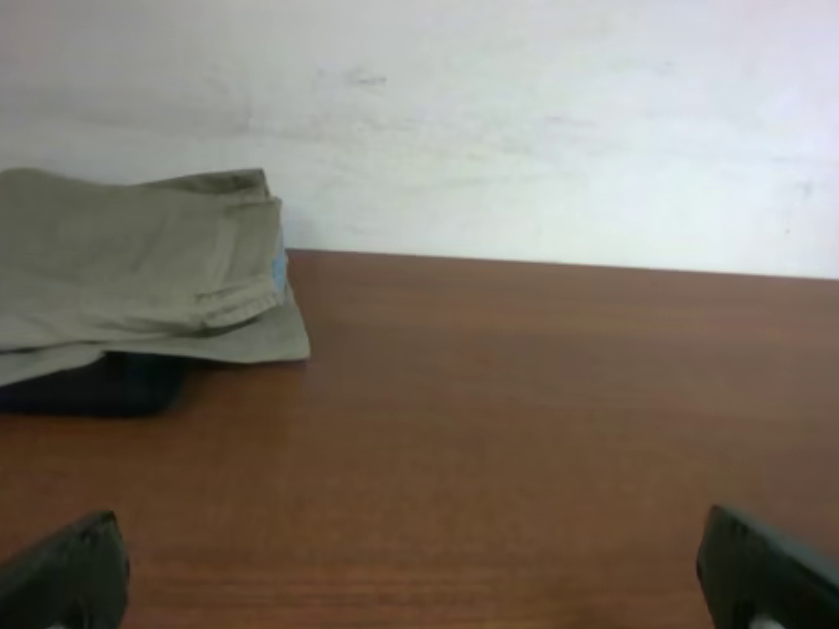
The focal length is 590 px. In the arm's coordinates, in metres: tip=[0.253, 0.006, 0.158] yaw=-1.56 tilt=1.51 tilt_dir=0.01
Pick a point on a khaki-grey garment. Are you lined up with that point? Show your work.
Khaki-grey garment: at (64, 270)
Spot straight below the gripper: below the image
Offset right in the image ≈ -0.246 m
Offset up in the image ≈ 0.318 m
Image right, in the arm's axes = (cos(yaw), sin(yaw)) = (cos(-1.56), sin(-1.56)) = (0.011, -1.000)
Image up, in the arm's axes = (-sin(yaw), cos(yaw)) = (1.000, 0.011)
Move = offset right × image right + offset up × image up = -0.246 × (0.011, -1.000) + 0.318 × (1.000, 0.011) = (0.315, 0.249) m
Goal = tip + move = (0.253, 0.006) + (0.315, 0.249) = (0.568, 0.255) m
Distance to move = √(0.315² + 0.249²) = 0.402 m
Lined up (within 0.02 m)? 0.402 ≥ 0.02, so no
